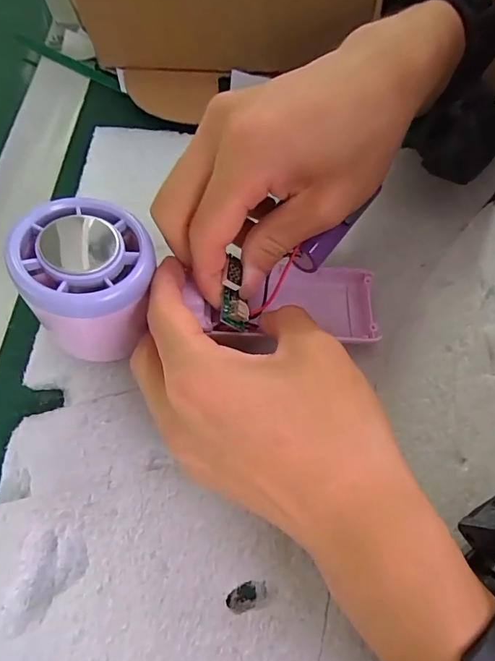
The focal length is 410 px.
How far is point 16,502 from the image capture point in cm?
19.0

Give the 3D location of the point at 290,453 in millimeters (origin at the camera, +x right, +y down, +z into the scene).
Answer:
(15, 40, 129)

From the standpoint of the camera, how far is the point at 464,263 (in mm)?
230

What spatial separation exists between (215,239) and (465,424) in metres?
0.146

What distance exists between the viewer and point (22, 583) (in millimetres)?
174

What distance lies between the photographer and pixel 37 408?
22.1 cm

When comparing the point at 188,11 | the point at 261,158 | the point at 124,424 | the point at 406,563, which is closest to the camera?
the point at 406,563

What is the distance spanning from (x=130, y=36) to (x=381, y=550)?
1.150ft

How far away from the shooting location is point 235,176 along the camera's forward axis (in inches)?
6.45

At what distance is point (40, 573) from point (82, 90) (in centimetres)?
31.5

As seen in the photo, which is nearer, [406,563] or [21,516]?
[406,563]

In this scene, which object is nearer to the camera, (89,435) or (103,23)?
(89,435)

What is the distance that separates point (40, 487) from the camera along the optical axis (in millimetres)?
191

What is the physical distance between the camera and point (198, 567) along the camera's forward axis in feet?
0.561

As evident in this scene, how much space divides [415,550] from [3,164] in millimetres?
325

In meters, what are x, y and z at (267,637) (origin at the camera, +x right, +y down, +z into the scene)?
(0.009, 0.126, 0.156)

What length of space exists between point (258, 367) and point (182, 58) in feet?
0.911

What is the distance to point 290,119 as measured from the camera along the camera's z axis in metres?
0.155

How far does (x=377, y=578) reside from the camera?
11.4cm

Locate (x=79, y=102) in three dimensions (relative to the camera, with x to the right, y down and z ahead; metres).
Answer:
(-0.114, -0.157, 0.326)

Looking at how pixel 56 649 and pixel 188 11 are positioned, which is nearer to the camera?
pixel 56 649

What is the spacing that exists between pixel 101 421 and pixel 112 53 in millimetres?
268

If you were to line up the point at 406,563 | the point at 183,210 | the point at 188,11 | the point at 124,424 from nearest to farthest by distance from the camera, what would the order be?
the point at 406,563 → the point at 183,210 → the point at 124,424 → the point at 188,11
